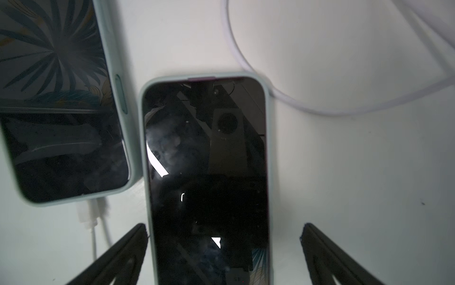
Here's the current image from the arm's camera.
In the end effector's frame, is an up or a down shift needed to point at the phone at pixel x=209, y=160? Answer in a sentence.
In the end effector's frame, the vertical direction toward the phone at pixel x=209, y=160 is up.

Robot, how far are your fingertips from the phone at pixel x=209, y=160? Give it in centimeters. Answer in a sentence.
The distance separating the phone at pixel x=209, y=160 from the fingertips is 4.1 centimeters.

